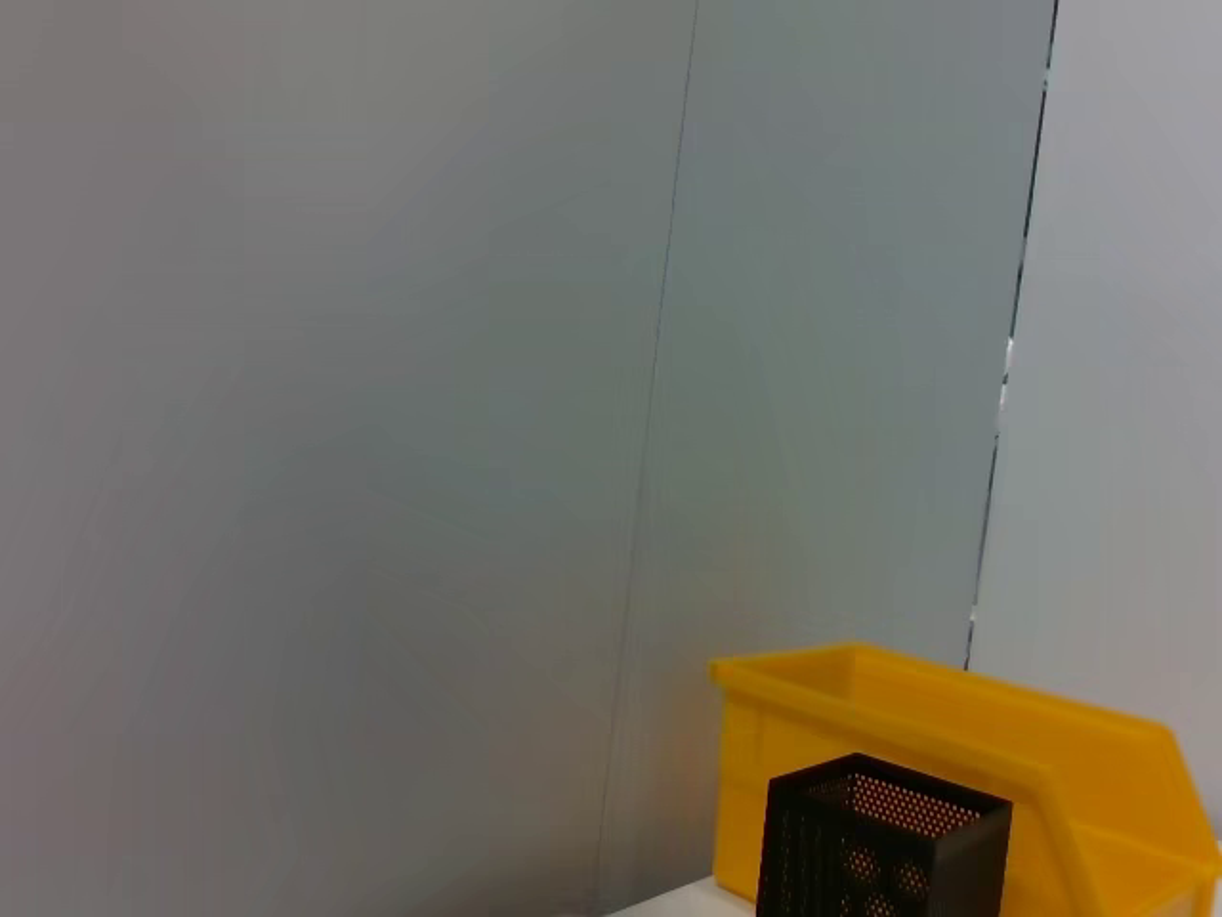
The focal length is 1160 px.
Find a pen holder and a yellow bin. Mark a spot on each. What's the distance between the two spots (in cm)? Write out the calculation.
Pen holder: at (879, 841), depth ≈ 42.8 cm
Yellow bin: at (1070, 753), depth ≈ 60.4 cm
Offset across the image ≈ 14.1 cm
Depth offset = 60.4 - 42.8 = 17.6 cm
Straight-line distance = sqrt(offset across the image^2 + depth offset^2) = sqrt(14.1^2 + 17.6^2) = 22.6 cm
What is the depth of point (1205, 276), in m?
0.817
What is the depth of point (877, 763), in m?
0.506
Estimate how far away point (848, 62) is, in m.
0.701
